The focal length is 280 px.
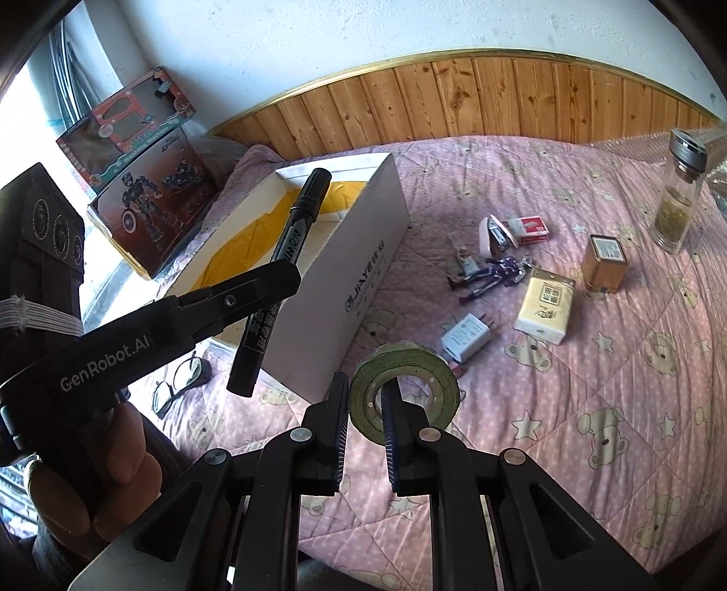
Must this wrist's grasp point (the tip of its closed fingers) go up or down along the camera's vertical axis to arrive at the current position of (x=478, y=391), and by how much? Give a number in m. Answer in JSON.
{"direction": "down", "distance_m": 0.042}

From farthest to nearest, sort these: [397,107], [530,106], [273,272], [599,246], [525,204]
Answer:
1. [397,107]
2. [530,106]
3. [525,204]
4. [599,246]
5. [273,272]

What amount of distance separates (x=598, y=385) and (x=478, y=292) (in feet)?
0.56

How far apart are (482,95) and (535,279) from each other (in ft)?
1.62

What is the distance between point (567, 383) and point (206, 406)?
43.3cm

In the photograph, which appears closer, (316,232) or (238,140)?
(316,232)

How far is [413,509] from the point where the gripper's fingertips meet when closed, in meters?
0.15

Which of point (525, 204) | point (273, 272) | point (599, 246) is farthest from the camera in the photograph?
point (525, 204)

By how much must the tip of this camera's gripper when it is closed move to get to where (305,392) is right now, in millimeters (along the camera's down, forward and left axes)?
(44, 125, 56)

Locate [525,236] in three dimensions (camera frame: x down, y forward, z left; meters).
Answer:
(-0.094, 0.312, -0.211)

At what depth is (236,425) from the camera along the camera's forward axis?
29.3cm

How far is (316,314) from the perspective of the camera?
9.70 inches

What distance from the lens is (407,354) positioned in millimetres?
110

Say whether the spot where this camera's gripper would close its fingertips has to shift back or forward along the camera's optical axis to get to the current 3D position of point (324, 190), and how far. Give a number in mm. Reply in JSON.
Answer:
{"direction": "forward", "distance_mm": 22}

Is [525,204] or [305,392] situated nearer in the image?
[305,392]

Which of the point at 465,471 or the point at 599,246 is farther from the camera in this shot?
the point at 599,246

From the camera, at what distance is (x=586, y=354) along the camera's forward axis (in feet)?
0.70

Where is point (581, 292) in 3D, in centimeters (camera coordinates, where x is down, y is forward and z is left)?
(-1.8, 25.3, -25.3)

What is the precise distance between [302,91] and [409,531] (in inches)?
35.24

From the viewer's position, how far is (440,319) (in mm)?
299

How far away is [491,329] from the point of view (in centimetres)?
27.2

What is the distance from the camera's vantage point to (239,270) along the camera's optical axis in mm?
410

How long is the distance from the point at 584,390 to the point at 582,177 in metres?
0.42

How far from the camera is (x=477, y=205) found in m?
0.39

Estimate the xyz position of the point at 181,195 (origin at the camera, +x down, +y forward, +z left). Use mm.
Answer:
(-383, 746, 621)

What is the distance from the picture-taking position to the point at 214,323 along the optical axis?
3.80 inches

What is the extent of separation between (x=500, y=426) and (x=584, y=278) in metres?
0.21
